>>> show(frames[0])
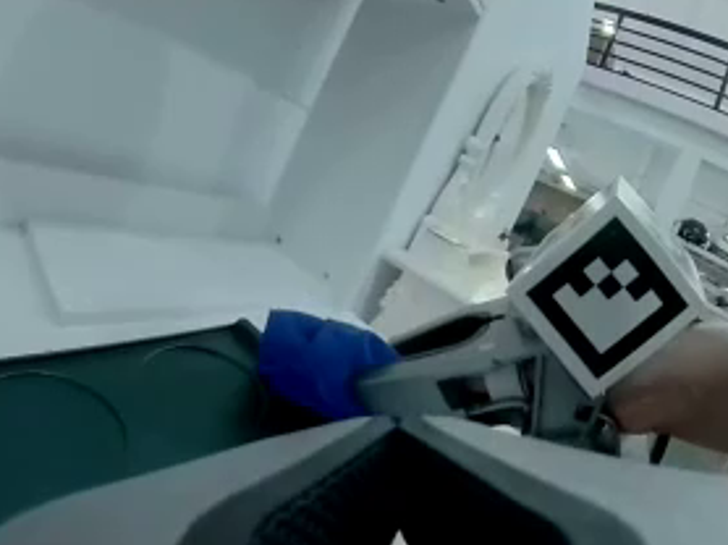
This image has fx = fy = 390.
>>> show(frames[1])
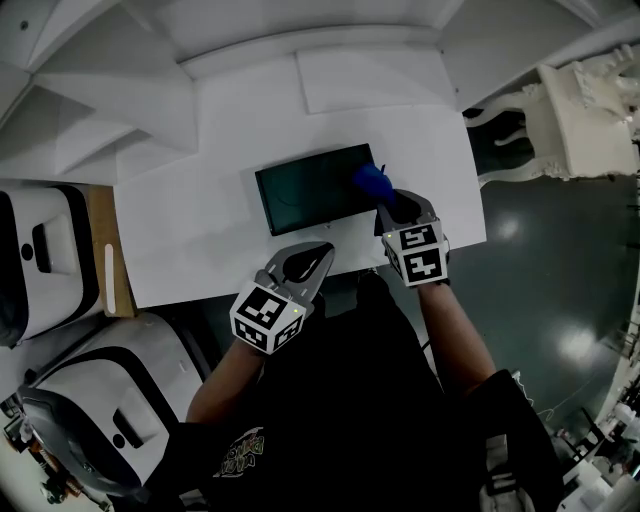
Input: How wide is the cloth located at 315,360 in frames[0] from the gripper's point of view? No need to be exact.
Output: 7 centimeters
